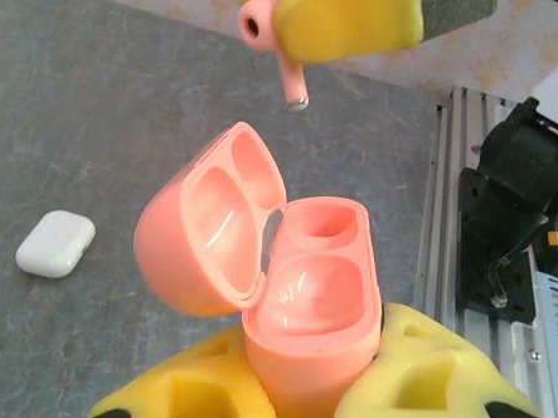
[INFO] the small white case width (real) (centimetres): 4.6
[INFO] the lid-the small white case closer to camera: lid
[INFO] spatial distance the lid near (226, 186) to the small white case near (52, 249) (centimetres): 34.8
